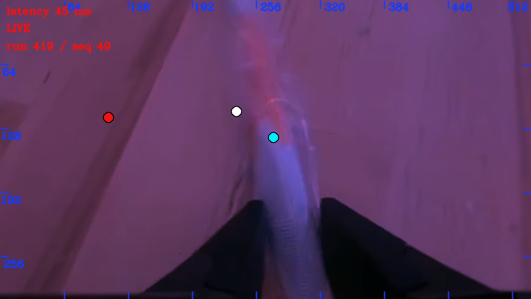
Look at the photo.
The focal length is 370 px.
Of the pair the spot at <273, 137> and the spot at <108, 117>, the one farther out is the spot at <108, 117>.
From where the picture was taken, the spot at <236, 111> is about 12.8 cm away.
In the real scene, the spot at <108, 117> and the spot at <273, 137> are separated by 6.2 cm, point to point.
